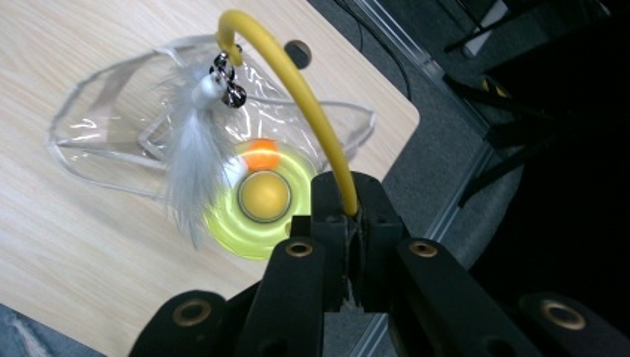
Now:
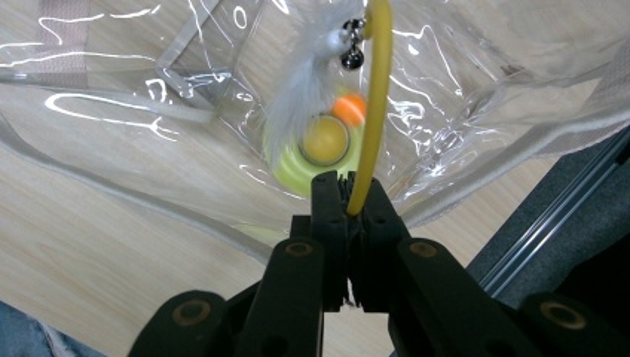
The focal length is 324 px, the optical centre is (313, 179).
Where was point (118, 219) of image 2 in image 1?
[101, 235]
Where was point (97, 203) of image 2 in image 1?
[87, 224]
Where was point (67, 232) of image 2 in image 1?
[62, 246]
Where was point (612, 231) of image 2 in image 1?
[466, 259]
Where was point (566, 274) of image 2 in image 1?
hidden
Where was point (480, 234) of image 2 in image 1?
hidden
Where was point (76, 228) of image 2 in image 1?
[69, 242]
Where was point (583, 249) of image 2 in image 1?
hidden
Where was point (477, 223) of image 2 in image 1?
hidden
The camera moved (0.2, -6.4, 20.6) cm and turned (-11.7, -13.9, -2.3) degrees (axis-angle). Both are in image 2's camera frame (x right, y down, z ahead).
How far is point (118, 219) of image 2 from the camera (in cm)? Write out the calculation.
In image 1: (101, 235)
Lens distortion: small
Without the rotation = (101, 235) rotated by (11.7, 13.9, 2.3) degrees = (201, 159)
Shift in x = 201 - 118 = 83 px
Pixels from centre = 201 - 313 = -112 px
Depth = (focal length * move right - pixels from centre * move ahead) / shift = (324 * 0.2 - (-112) * 20.6) / 83 = (64.8 - (-2307.2)) / 83 = 2372 / 83 = 28.6 cm
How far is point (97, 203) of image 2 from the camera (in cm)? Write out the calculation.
In image 1: (87, 224)
Lens distortion: small
Without the rotation = (87, 224) rotated by (11.7, 13.9, 2.3) degrees = (189, 149)
Shift in x = 189 - 97 = 92 px
Pixels from centre = 189 - 313 = -124 px
Depth = (focal length * move right - pixels from centre * move ahead) / shift = (324 * 0.2 - (-124) * 20.6) / 92 = (64.8 - (-2554.4)) / 92 = 2619.2 / 92 = 28.5 cm
